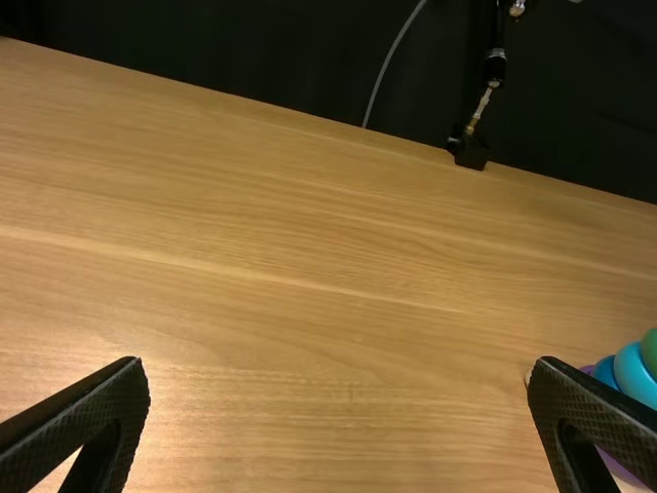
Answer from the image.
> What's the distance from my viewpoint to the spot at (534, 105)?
The depth is 27 in.
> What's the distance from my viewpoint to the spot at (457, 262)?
The depth is 16 in.
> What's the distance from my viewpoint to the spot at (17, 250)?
The depth is 11 in.
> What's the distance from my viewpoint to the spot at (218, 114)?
The depth is 20 in.
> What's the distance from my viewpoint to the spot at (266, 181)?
The depth is 16 in.
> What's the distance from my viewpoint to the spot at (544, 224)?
The depth is 20 in.
